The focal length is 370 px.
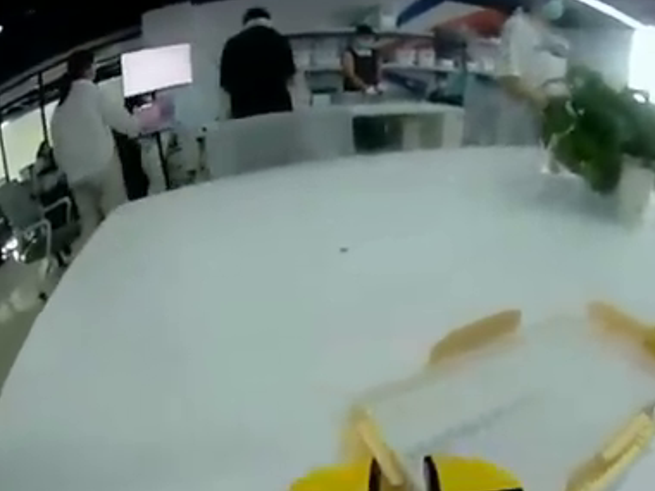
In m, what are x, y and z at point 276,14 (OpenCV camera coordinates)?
(-0.825, -3.078, 4.174)

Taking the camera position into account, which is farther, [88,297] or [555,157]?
[555,157]

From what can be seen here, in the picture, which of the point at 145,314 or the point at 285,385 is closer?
the point at 285,385

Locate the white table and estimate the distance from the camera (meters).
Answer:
(235, 336), 0.358 meters

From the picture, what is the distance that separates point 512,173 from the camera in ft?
2.827

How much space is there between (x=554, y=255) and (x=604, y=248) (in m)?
0.106

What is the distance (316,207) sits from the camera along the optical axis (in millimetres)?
682

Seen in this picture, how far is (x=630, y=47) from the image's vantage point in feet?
11.110

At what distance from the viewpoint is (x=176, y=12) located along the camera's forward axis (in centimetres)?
377.6

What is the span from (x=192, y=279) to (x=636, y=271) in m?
0.622

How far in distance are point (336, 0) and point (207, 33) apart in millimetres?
1778

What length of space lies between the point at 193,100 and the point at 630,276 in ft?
15.355

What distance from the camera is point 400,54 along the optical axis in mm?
4719

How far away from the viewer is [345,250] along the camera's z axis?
0.509 m

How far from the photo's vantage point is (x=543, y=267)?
410mm

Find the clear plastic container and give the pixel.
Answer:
[519,409]

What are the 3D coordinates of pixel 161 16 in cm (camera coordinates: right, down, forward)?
(-231.0, -298.3, 372.2)

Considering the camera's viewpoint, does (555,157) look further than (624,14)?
No

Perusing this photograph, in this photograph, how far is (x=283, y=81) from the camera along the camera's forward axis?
2.192 meters
